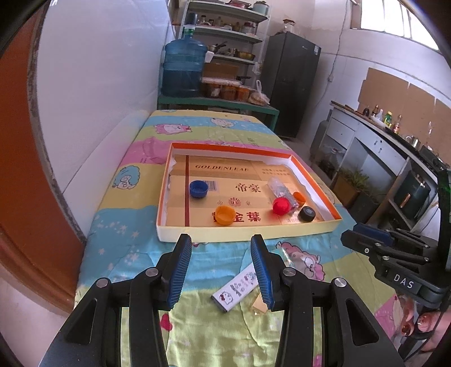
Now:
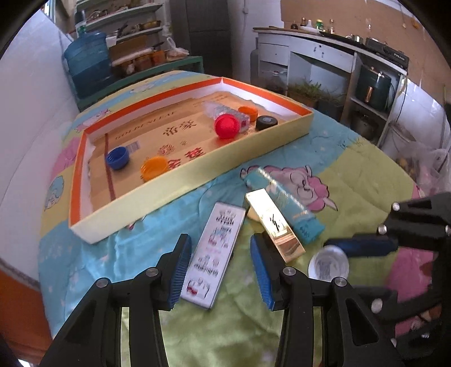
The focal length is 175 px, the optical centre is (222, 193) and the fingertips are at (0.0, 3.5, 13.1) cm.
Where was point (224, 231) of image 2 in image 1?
[254, 276]
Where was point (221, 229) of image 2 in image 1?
[253, 274]
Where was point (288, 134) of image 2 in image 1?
[317, 229]
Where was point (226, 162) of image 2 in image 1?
[272, 234]
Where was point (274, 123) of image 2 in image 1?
[312, 216]
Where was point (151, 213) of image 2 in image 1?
[212, 243]
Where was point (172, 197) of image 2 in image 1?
[230, 240]
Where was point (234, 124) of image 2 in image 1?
[287, 207]
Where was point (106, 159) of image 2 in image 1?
[188, 184]
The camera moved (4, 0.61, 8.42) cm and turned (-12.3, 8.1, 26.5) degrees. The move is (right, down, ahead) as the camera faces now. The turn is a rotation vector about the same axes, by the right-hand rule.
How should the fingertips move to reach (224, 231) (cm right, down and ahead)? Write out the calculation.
Same point in image 1: (254, 276)
Lens distortion: too large to triangulate
Depth by eye ≈ 12.2 cm
Right of the camera = (x - centre x) · depth / focal length = (224 - 222) · 12.2 / 175 = 0.1 cm
Down from the camera = (y - centre y) · depth / focal length = (231 - 193) · 12.2 / 175 = 2.6 cm
From the fingertips = (right, down, depth) - fingertips = (0.1, 2.6, 12.2) - (0.0, 3.5, 13.1) = (0.1, -0.9, -0.9) cm
Between the fingers? yes
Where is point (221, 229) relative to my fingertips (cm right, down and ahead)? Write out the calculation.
Same point in image 1: (253, 274)
Lens distortion: too large to triangulate
Depth by eye ≈ 12.3 cm
Right of the camera = (x - centre x) · depth / focal length = (221 - 222) · 12.3 / 175 = -0.1 cm
Down from the camera = (y - centre y) · depth / focal length = (229 - 193) · 12.3 / 175 = 2.5 cm
From the fingertips = (right, down, depth) - fingertips = (-0.1, 2.5, 12.3) - (0.0, 3.5, 13.1) = (-0.1, -1.0, -0.8) cm
Between the fingers? maybe
